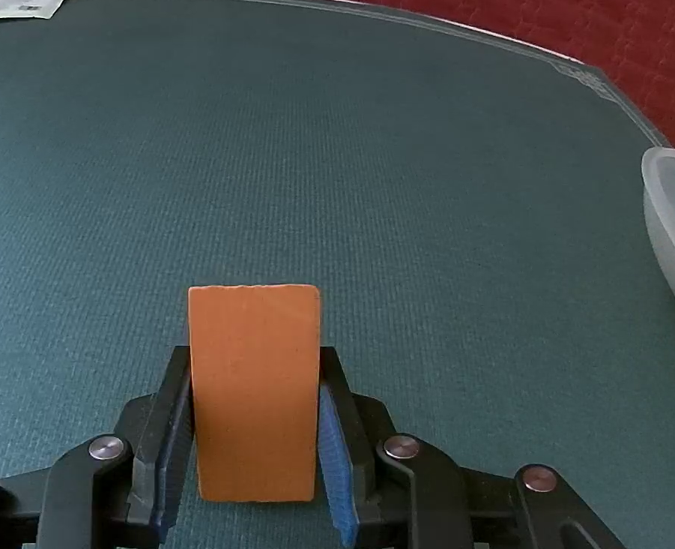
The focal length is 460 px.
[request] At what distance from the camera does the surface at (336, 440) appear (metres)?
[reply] approx. 0.084 metres
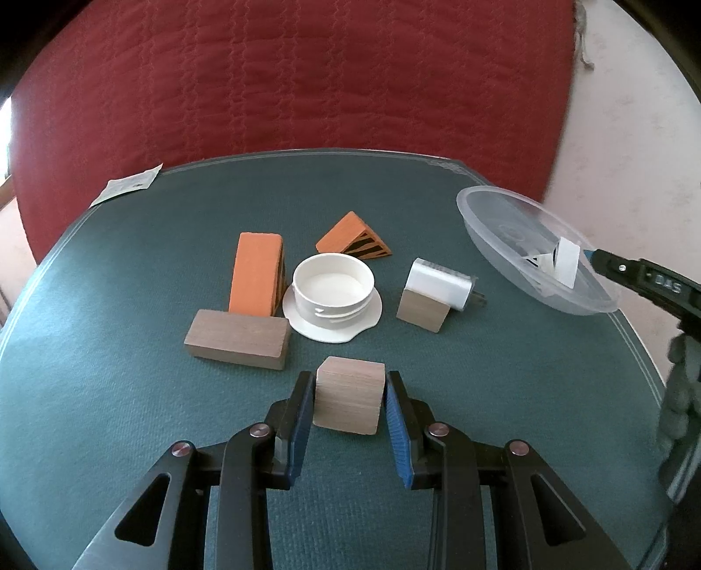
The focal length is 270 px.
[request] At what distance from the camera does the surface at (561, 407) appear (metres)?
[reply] approx. 0.131 metres
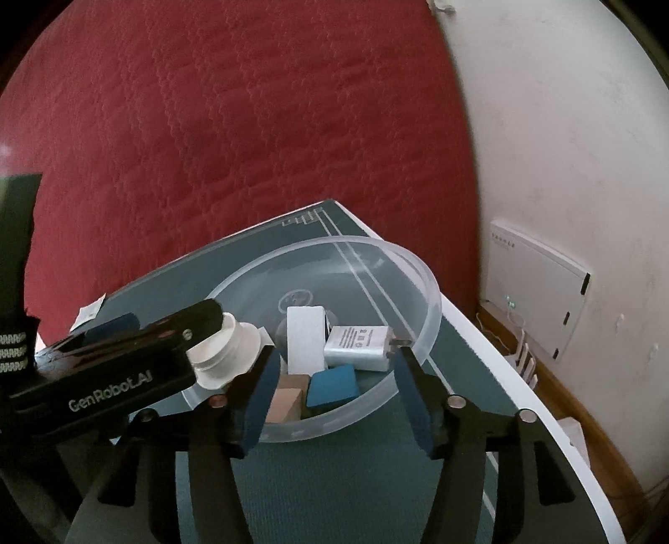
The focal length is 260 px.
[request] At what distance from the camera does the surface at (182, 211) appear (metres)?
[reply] approx. 0.516 metres
